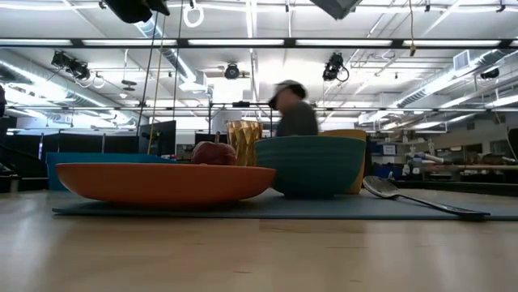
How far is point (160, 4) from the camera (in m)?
0.381
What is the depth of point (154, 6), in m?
0.391
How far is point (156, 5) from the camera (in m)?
0.386
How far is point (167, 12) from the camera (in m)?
0.401
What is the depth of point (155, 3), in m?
0.381
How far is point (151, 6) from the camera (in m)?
0.392
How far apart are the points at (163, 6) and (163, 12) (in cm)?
1.3
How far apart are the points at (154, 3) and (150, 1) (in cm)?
0.6
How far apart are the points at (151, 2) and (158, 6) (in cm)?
1.0
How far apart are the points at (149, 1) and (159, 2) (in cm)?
1.7
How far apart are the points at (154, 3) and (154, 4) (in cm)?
0.3
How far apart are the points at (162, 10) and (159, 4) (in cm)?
1.4
